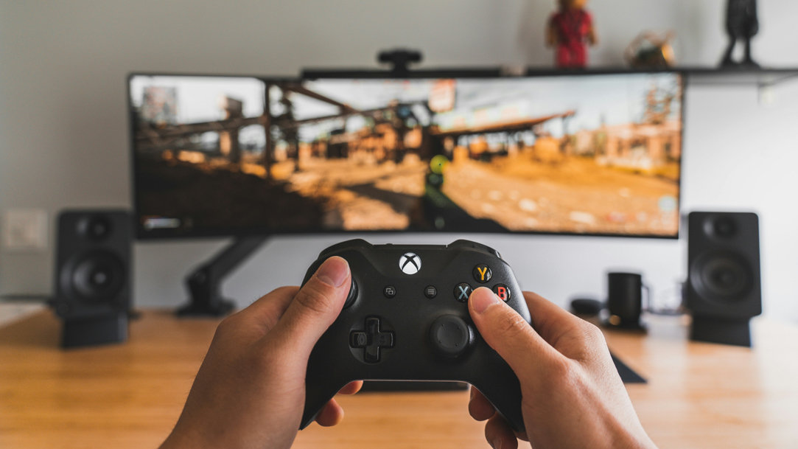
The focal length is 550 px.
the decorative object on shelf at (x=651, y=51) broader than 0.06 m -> yes
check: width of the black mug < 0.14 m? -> yes
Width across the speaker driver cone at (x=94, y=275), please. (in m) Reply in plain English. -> Best guess: 0.122 m.
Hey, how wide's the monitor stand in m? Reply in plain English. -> I'd put it at 0.111 m.
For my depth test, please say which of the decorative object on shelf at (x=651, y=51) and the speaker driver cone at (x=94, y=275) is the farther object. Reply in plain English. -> The decorative object on shelf is further away.
